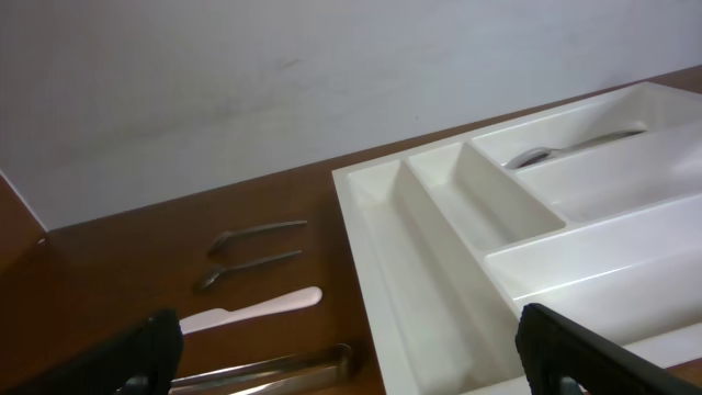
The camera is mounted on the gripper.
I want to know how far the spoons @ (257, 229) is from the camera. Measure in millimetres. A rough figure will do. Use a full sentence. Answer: From where the picture was taken, the spoons @ (257, 229) are about 468 mm away.
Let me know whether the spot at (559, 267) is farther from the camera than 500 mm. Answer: no
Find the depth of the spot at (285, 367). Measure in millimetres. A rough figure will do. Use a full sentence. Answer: The picture puts the spot at (285, 367) at a depth of 280 mm.
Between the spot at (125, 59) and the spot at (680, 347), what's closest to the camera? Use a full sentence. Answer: Of the spot at (125, 59) and the spot at (680, 347), the shallower in depth is the spot at (680, 347).
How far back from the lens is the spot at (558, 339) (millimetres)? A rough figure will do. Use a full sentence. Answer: The scene depth at the spot at (558, 339) is 77 mm.
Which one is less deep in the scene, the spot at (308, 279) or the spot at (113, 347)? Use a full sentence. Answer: Comparing the spot at (308, 279) with the spot at (113, 347), the nearer to the camera is the spot at (113, 347).
